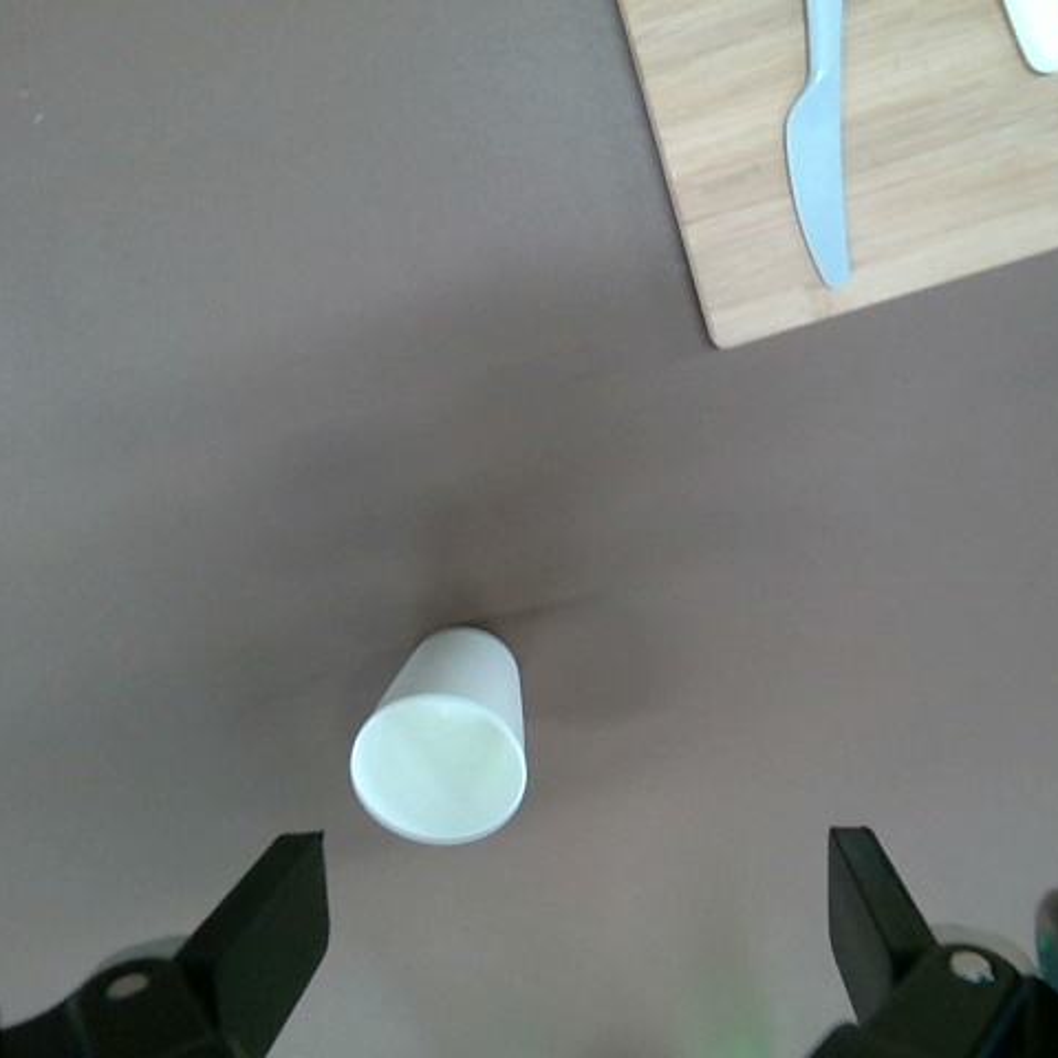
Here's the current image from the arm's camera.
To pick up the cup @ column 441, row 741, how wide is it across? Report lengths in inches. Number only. 2.8
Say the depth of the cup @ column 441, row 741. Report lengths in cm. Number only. 39.7
